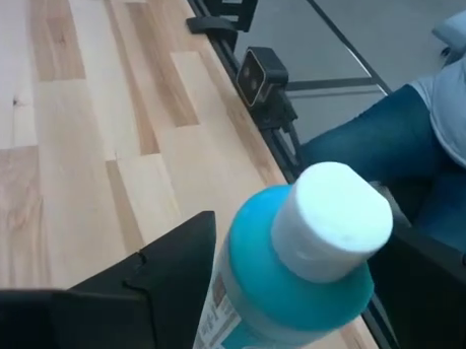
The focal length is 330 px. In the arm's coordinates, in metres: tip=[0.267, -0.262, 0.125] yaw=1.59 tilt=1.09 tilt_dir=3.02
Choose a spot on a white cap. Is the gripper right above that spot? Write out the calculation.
White cap: at (334, 209)
Where the gripper would land: (296, 227)
Offset right in the image ≈ 0.000 m
Offset up in the image ≈ -0.011 m (as if seen from straight overhead; perspective puts the point's pixel above the landing spot)
Image right, in the arm's axes = (cos(yaw), sin(yaw)) = (cos(1.59), sin(1.59)) = (-0.019, 1.000)
Image up, in the arm's axes = (-sin(yaw), cos(yaw)) = (-1.000, -0.019)
Move = offset right × image right + offset up × image up = 0.000 × (-0.019, 1.000) + (-0.011) × (-1.000, -0.019) = (0.011, 0.000) m
New position = tip + move = (0.267, -0.262) + (0.011, 0.000) = (0.278, -0.262) m
Length of the move = √(0.011² + 0.000²) = 0.011 m
Lined up (within 0.02 m)? 0.011 < 0.02, so yes
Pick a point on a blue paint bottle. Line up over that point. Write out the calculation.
Blue paint bottle: at (284, 282)
Where the gripper would land: (296, 227)
Offset right in the image ≈ -0.006 m
Offset up in the image ≈ -0.021 m
Image right, in the arm's axes = (cos(yaw), sin(yaw)) = (cos(1.59), sin(1.59)) = (-0.019, 1.000)
Image up, in the arm's axes = (-sin(yaw), cos(yaw)) = (-1.000, -0.019)
Move = offset right × image right + offset up × image up = -0.006 × (-0.019, 1.000) + (-0.021) × (-1.000, -0.019) = (0.021, -0.006) m
New position = tip + move = (0.267, -0.262) + (0.021, -0.006) = (0.288, -0.268) m
Length of the move = √(0.021² + (-0.006)²) = 0.022 m
Already lined up (within 0.02 m)? 0.022 ≥ 0.02, so no
